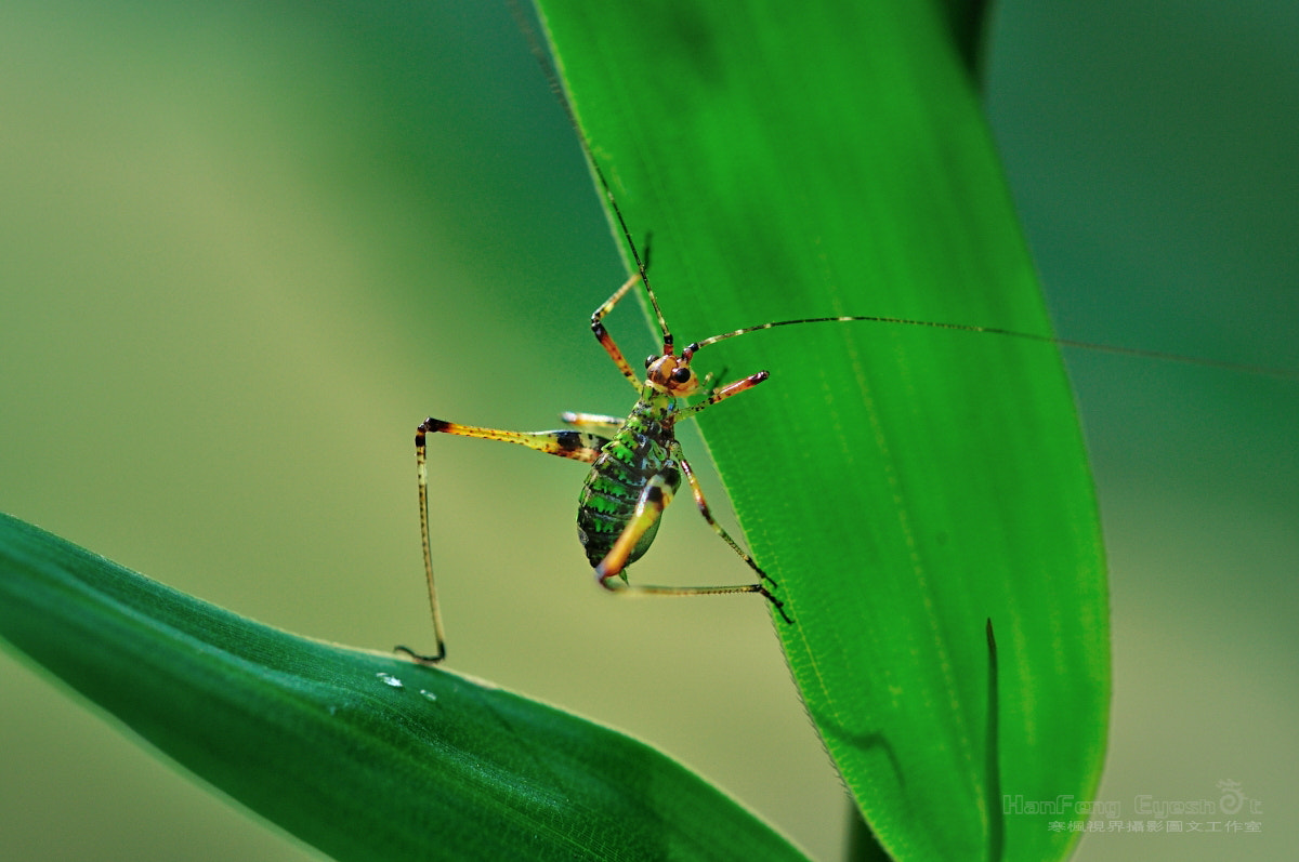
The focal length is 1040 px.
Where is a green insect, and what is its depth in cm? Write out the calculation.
Location: (625, 460)
Endpoints: (410, 654), (851, 319)
Apparent size = √((851 - 410)² + (654 - 319)²) = 554 px
True size ≈ 2.4 cm
Depth = focal length × true size / apparent size = 1040 × 2.4 / 554 = 4.5 cm
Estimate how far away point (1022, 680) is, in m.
0.030
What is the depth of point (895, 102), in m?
0.030
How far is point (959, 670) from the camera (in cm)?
3.0
